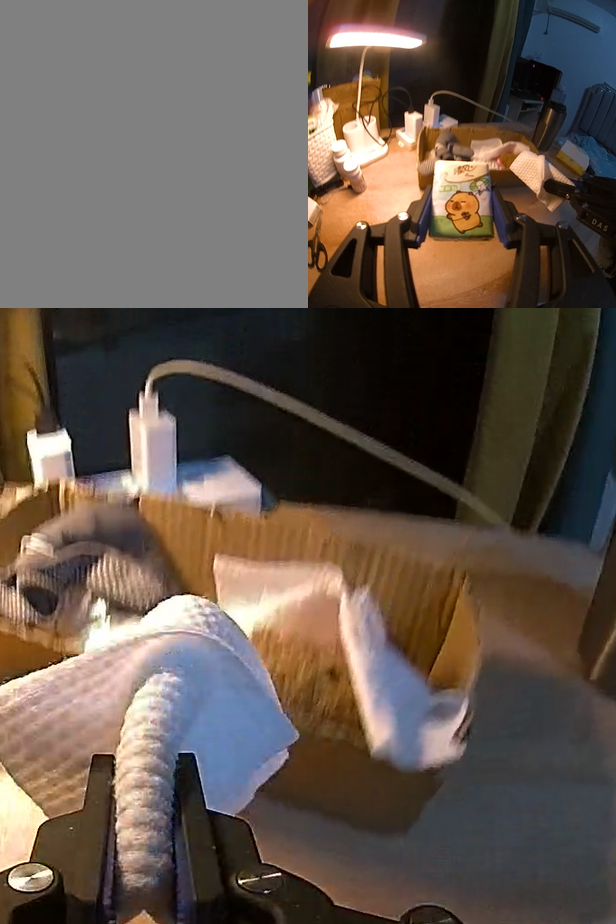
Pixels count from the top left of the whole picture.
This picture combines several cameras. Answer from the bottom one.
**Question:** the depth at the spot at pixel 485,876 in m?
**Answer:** Around 0.228 m

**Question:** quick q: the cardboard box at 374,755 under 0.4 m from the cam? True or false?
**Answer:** True

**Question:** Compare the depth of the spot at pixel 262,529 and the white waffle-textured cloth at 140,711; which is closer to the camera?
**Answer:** The white waffle-textured cloth at 140,711

